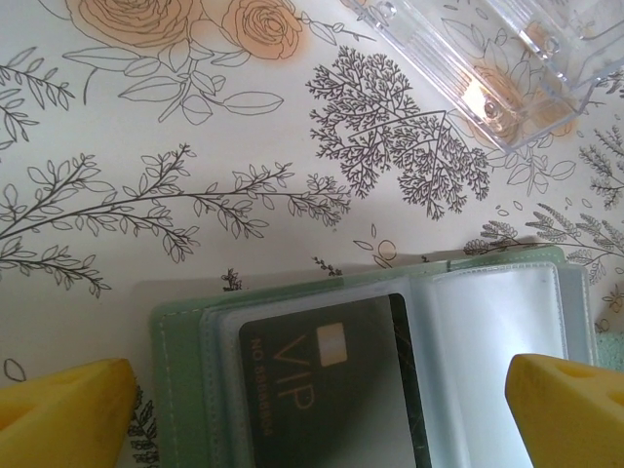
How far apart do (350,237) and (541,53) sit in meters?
0.151

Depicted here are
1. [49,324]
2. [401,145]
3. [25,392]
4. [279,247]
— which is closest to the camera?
[25,392]

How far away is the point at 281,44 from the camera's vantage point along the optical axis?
0.134 m

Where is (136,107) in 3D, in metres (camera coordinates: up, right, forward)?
(0.037, -0.053, 0.111)

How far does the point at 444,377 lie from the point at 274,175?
8.5 centimetres

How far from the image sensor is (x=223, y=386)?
0.318ft

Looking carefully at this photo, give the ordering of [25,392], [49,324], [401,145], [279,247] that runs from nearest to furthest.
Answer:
[25,392], [49,324], [279,247], [401,145]

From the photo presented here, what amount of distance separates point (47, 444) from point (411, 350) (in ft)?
0.305

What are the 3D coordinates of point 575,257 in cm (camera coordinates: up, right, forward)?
(-1.1, 12.1, 17.4)

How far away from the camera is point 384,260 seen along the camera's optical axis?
134 millimetres

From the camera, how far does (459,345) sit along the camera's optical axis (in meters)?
0.125

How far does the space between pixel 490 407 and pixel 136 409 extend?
11.0cm

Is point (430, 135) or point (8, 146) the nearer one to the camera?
point (8, 146)

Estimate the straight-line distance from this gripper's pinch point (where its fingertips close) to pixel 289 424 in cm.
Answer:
1.9

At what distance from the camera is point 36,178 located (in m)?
0.098

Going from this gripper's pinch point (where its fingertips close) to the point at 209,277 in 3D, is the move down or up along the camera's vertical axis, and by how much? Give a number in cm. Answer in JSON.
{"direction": "up", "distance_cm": 2.2}

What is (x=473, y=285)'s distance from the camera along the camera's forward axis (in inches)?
5.13

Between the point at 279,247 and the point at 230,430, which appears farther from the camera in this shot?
the point at 279,247

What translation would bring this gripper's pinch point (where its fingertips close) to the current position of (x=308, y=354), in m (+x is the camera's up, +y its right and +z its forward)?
(0.002, -0.004, 0.010)

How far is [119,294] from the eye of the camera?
10.1 cm

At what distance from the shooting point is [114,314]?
0.328 ft

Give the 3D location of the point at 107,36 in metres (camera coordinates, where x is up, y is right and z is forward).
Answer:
(0.059, -0.062, 0.112)

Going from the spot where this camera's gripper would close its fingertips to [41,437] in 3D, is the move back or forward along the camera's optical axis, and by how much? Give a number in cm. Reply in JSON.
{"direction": "back", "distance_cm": 3.0}

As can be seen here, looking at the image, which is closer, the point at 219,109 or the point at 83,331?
the point at 83,331

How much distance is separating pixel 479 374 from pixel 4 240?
144 mm

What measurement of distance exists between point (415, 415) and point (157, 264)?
89 millimetres

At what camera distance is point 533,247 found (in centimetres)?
16.0
